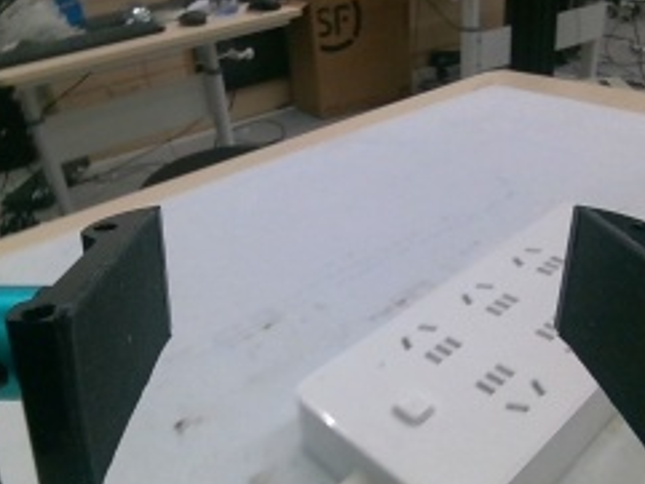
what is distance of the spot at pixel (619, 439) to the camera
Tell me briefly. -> About 9.1 in from the camera.
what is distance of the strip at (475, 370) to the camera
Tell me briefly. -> About 9.1 in from the camera.
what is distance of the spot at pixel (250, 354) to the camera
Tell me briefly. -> About 11.8 in from the camera.
